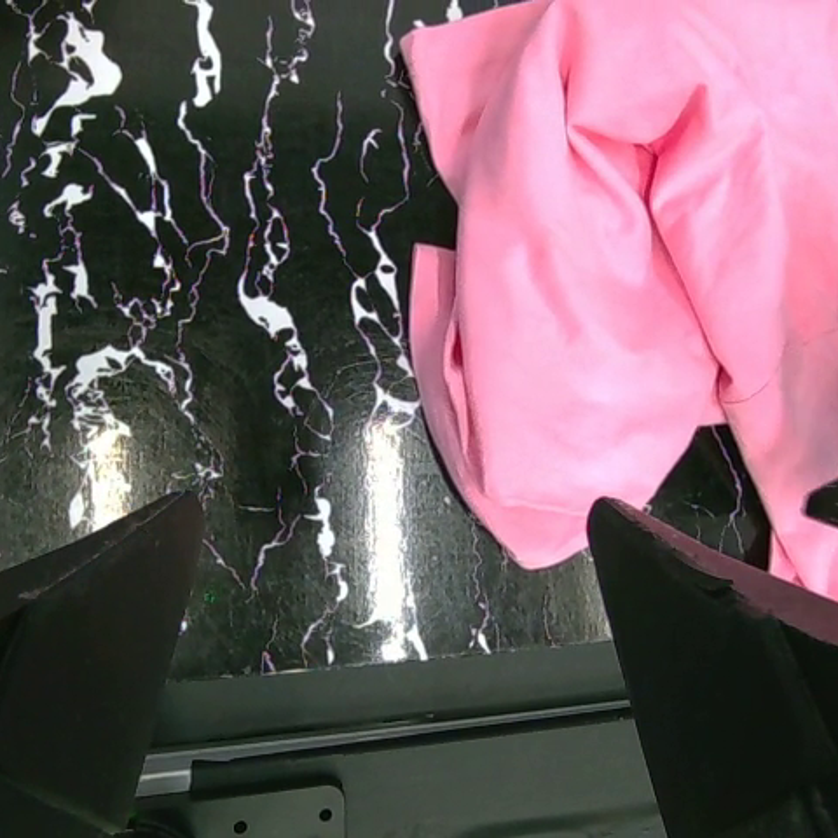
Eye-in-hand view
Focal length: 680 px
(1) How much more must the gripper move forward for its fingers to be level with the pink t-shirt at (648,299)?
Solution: 7.7 inches
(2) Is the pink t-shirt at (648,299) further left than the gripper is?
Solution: no
